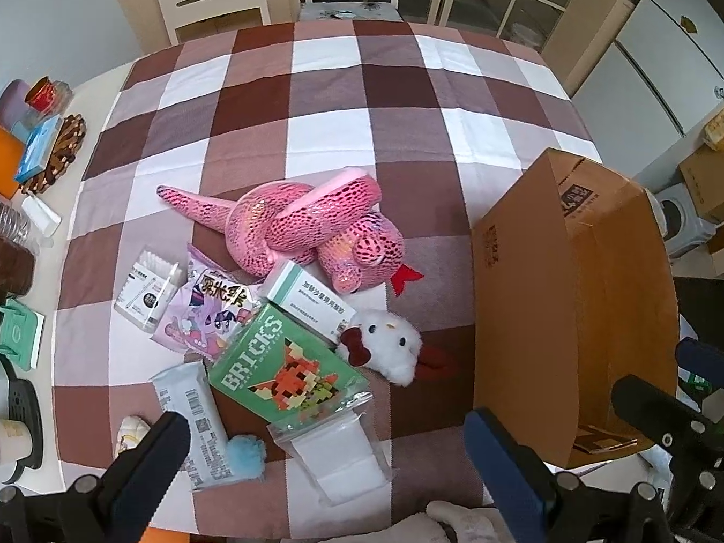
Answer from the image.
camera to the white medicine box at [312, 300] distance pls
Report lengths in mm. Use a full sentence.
The distance from the camera to the white medicine box at [312, 300] is 288 mm.

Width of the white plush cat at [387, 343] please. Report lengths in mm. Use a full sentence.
A gripper closing on the white plush cat at [387, 343] needs an opening of about 56 mm.

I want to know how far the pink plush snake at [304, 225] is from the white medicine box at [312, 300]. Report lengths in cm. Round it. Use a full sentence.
The 3D distance between the pink plush snake at [304, 225] and the white medicine box at [312, 300] comes to 7 cm.

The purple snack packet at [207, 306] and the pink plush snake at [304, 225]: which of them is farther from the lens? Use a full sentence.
As for the purple snack packet at [207, 306] and the pink plush snake at [304, 225], the farther away is the purple snack packet.

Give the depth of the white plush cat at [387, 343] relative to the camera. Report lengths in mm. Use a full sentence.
The range from the camera to the white plush cat at [387, 343] is 284 mm.

